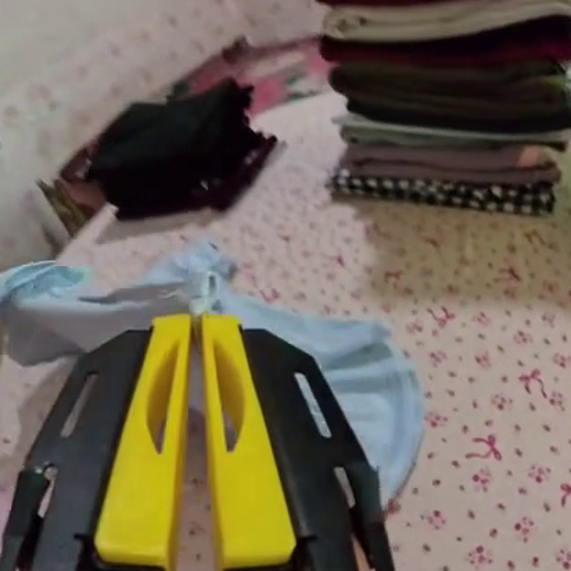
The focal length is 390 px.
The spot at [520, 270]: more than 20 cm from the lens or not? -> Yep.
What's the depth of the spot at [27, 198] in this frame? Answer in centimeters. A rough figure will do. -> Around 183 cm.
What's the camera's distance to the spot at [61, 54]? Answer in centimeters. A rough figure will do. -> Approximately 183 cm.
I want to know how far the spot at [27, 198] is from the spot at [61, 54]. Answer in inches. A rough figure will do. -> About 36 in.
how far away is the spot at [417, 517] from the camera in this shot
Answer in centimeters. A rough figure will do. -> 29 cm or so.
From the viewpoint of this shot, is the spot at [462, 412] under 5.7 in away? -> Nope.
